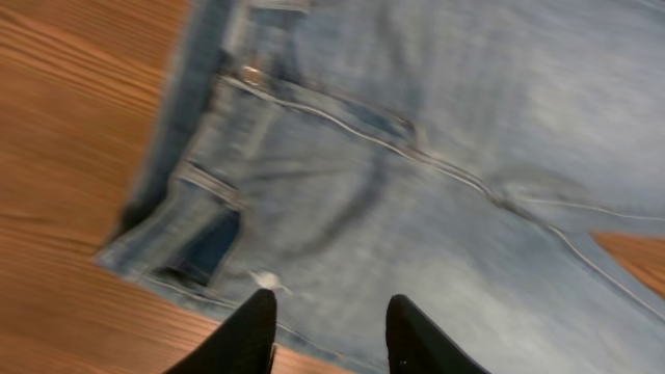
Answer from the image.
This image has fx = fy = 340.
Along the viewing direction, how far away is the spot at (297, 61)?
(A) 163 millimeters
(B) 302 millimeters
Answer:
B
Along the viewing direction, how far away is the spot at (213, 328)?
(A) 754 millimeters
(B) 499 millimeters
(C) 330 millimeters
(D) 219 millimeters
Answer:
C
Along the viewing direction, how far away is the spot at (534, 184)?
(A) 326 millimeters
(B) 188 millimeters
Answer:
A
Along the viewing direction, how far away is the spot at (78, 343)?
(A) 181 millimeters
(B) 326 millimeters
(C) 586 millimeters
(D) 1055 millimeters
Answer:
B
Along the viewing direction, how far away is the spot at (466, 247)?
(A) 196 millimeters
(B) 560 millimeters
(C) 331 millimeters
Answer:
C
